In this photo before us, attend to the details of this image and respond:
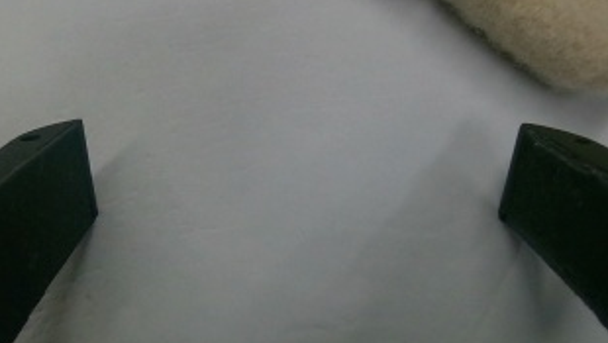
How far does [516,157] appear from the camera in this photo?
0.085 metres

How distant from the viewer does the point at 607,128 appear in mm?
116

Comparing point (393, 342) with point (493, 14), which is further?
point (493, 14)

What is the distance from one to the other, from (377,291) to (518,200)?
1.33 inches

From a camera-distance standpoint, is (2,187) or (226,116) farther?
(226,116)

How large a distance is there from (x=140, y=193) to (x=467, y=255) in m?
0.076

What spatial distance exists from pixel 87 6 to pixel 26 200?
7.4 centimetres

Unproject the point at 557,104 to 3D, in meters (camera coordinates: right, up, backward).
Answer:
(0.067, 0.018, -0.117)

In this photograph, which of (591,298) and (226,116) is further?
(226,116)

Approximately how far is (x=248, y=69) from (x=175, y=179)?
35 millimetres

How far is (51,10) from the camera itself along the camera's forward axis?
11.2cm

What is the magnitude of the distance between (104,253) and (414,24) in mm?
101

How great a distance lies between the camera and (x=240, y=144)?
10.3cm

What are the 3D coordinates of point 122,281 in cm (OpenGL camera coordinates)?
(-3.9, -2.3, -8.9)

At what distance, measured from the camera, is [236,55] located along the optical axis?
11.3cm

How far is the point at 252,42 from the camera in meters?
0.115

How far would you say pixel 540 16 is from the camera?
4.30 inches

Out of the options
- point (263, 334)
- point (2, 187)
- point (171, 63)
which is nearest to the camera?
point (2, 187)

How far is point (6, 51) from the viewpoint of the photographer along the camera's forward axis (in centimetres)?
10.6

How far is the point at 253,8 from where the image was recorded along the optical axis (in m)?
0.119

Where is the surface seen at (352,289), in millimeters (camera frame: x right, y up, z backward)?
(10, -25, -94)

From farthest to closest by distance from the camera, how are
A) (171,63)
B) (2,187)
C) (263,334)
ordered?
(171,63) → (263,334) → (2,187)
